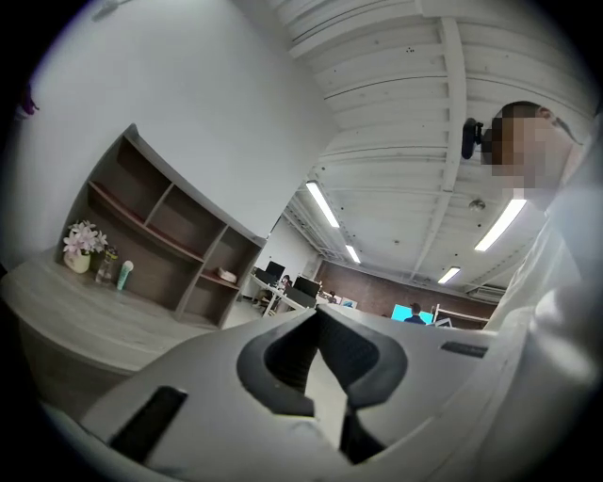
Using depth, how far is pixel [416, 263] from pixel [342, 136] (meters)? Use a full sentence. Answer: The actual distance between pixel [416, 263] and pixel [342, 136] is close to 3.3 m.
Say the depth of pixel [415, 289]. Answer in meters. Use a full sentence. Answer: Looking through the camera, pixel [415, 289] is about 3.8 m away.
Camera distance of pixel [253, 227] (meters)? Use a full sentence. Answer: The camera sees pixel [253, 227] at a depth of 0.9 m.
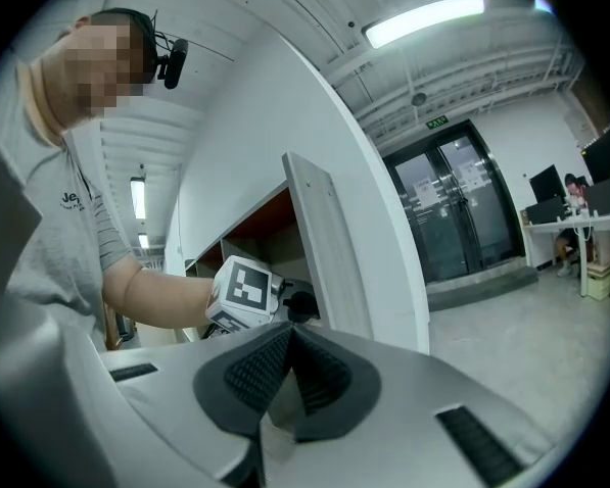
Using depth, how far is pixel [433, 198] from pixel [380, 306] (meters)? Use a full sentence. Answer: The actual distance between pixel [433, 198] and pixel [380, 306] is close to 2.6 m.
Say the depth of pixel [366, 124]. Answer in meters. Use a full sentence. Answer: Looking through the camera, pixel [366, 124] is about 1.6 m away.
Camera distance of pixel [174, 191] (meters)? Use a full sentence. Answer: The camera sees pixel [174, 191] at a depth of 1.8 m.
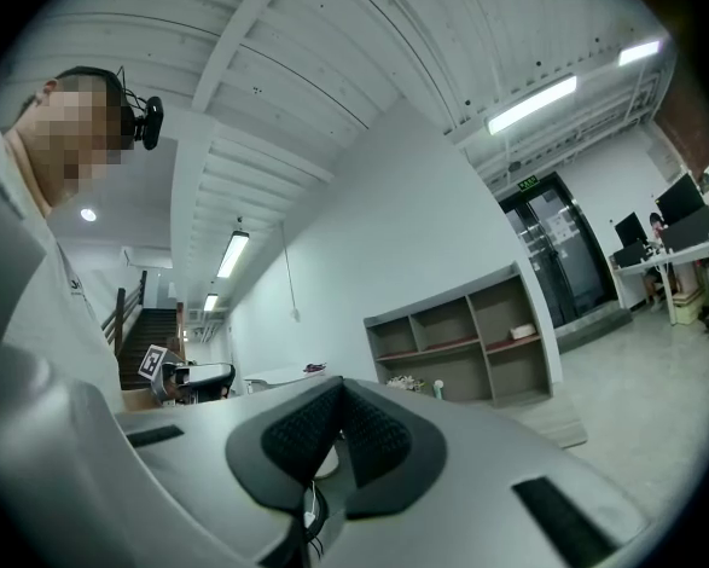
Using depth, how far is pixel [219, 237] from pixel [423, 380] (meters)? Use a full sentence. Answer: The actual distance between pixel [219, 237] and pixel [423, 380] is close to 2.7 m.
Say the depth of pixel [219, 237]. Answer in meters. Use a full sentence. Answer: Looking through the camera, pixel [219, 237] is about 2.0 m away.
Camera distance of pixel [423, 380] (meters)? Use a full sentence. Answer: The camera sees pixel [423, 380] at a depth of 0.9 m.
